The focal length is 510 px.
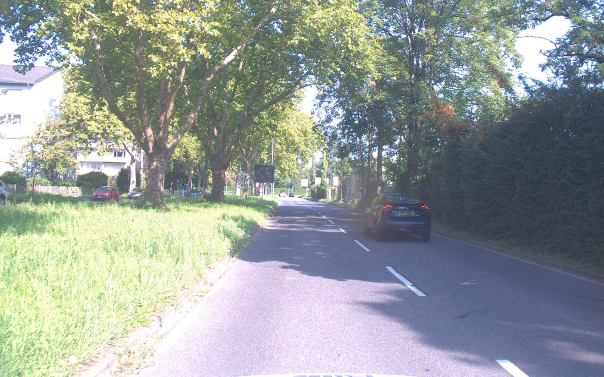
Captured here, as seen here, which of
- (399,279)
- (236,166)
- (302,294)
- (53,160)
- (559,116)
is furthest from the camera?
(236,166)

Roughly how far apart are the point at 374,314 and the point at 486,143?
10.0 meters

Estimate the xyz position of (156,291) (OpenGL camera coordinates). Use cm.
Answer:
(-186, -124, -627)

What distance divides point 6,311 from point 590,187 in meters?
10.6

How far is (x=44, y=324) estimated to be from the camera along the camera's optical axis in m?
4.30

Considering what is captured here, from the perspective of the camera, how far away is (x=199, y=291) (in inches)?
308

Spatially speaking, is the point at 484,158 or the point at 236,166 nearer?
the point at 484,158

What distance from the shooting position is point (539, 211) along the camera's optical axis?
1274 cm

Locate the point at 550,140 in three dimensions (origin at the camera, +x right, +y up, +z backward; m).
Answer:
(5.78, 1.01, -12.06)

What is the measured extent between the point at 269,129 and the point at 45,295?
154 ft

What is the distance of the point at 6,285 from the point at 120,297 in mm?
1108

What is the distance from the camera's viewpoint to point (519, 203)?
45.6ft

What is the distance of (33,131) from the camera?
5619 centimetres

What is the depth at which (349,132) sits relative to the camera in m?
40.8

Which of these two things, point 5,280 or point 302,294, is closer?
point 5,280

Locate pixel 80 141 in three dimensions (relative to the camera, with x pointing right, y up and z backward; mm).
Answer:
(-25313, 4668, -56851)

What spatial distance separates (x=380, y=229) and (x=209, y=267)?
8.08 meters

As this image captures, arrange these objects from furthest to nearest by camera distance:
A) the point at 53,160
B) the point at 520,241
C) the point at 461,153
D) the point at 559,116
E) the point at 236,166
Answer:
the point at 236,166 > the point at 53,160 > the point at 461,153 > the point at 520,241 > the point at 559,116

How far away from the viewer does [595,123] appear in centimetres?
1051

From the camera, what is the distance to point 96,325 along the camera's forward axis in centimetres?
450

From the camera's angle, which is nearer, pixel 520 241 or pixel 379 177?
pixel 520 241

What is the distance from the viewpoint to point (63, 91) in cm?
6056

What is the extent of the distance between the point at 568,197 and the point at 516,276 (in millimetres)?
2704
